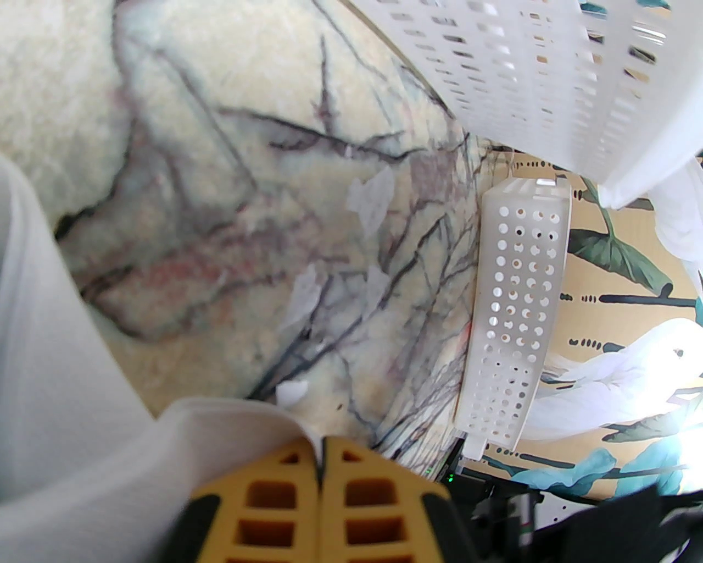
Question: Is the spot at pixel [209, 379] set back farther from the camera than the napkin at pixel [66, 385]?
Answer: Yes

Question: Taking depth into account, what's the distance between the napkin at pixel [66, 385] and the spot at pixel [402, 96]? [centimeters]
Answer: 15.3cm

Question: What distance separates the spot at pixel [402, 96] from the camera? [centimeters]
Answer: 14.1cm

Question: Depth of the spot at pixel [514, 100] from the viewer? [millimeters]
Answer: 114mm

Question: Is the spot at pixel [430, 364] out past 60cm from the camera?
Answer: No

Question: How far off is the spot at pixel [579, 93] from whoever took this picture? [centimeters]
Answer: 7.8cm

